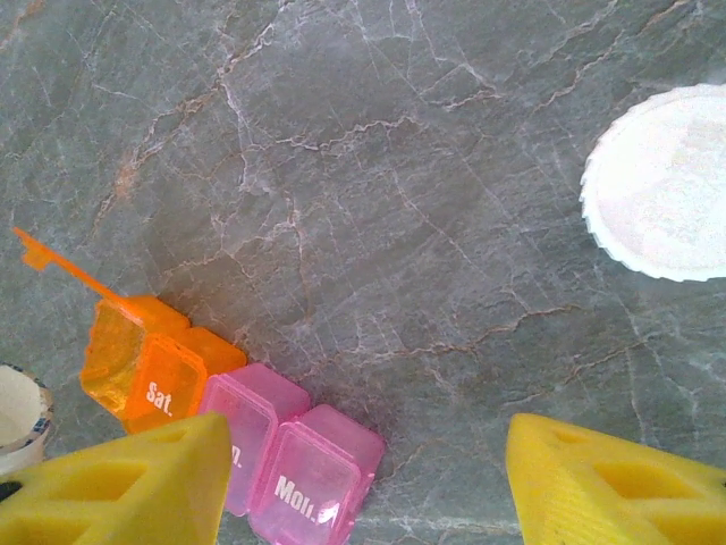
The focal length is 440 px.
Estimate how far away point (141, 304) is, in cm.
16.5
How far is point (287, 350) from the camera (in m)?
0.15
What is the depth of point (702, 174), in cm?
9.1
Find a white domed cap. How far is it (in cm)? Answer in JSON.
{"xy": [653, 181], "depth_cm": 9.4}
